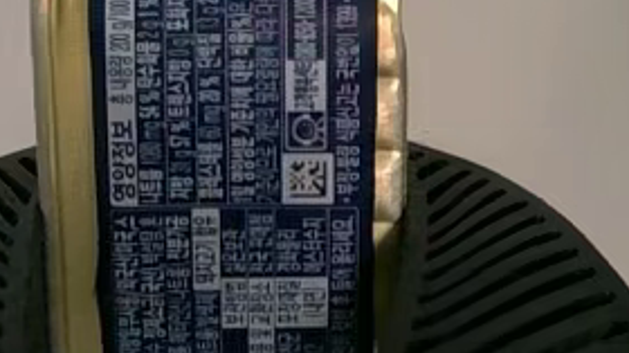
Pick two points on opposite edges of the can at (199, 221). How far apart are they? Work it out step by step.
Physical size ≈ 4.5 cm
Edges: (52, 229), (400, 212)
Size in the image = √((400 − 52)² + (229 − 212)²) = 348 px
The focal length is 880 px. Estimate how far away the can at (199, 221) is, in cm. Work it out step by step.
Distance = focal length × physical size / size in the image = 880 × 4.5 / 348 = 11.4 cm
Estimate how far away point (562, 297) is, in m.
0.10
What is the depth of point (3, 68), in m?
0.40
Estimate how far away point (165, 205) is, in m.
0.11
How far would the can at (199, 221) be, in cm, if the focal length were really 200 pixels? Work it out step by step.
Distance = focal length × physical size / size in the image = 200 × 4.5 / 348 = 2.6 cm
